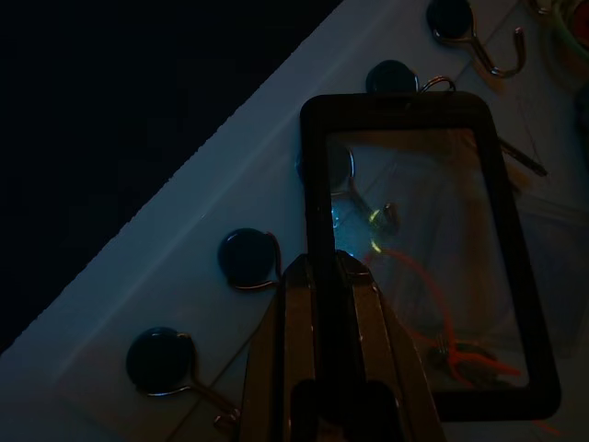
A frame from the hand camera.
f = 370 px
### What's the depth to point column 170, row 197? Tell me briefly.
About 12.6 cm from the camera.

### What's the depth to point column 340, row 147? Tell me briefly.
About 12.9 cm from the camera.

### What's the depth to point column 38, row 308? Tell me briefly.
About 11.3 cm from the camera.

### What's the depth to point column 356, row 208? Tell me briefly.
About 12.8 cm from the camera.

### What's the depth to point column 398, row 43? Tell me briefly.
About 15.0 cm from the camera.

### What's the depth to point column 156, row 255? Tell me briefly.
About 12.1 cm from the camera.

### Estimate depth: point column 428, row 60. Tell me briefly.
Roughly 15.3 cm from the viewpoint.

